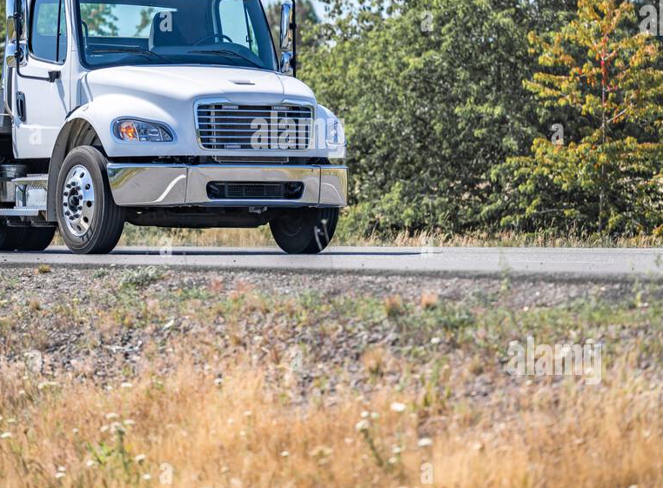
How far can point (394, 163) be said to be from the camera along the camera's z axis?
32743mm

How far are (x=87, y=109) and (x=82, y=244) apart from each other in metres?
1.35

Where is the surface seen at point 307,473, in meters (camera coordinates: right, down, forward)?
(-0.12, 1.16, 7.18)

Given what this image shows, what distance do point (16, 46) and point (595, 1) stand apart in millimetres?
18685

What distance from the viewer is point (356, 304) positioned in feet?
31.7

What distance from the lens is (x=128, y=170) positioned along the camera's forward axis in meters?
13.1

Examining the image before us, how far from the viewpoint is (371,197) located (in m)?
33.0

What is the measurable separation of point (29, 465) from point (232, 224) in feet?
19.1

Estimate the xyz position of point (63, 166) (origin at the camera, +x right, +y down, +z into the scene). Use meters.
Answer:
(-2.67, -0.77, 13.91)

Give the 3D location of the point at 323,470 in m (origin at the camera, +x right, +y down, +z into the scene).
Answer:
(-0.04, 1.14, 7.16)

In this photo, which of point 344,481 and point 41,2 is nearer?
point 344,481

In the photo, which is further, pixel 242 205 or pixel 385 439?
pixel 242 205

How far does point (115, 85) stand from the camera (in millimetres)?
13838

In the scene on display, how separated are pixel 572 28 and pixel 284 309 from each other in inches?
866

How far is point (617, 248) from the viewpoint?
58.9 feet

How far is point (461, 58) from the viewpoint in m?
32.5

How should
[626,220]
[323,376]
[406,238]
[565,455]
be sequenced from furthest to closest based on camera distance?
[626,220] → [406,238] → [323,376] → [565,455]

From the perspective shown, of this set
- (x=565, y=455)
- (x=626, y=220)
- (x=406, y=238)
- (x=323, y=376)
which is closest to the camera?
(x=565, y=455)

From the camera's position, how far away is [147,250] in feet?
53.6

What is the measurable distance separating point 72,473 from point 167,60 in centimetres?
683

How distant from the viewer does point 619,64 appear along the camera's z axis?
1196 inches

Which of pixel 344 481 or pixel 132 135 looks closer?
pixel 344 481

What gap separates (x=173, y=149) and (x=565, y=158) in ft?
57.8
